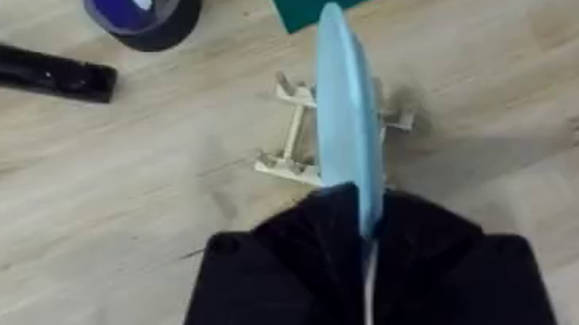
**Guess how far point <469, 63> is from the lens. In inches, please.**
20.3 inches

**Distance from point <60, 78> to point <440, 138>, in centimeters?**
35.1 centimeters

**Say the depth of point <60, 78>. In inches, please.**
21.9 inches

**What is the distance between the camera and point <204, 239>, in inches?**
21.1 inches

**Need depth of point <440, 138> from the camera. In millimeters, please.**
511 millimeters

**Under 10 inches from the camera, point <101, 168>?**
No

